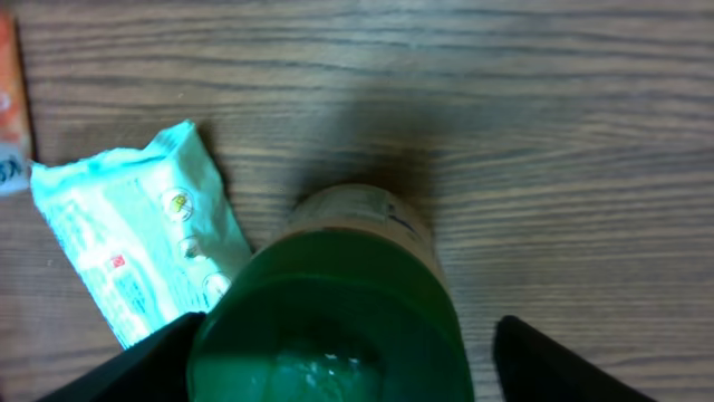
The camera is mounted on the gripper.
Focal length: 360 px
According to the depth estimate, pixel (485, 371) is 16.8 centimetres from the camera.
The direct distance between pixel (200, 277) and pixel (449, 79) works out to 12.3 centimetres.
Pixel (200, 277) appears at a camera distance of 14.0 centimetres.
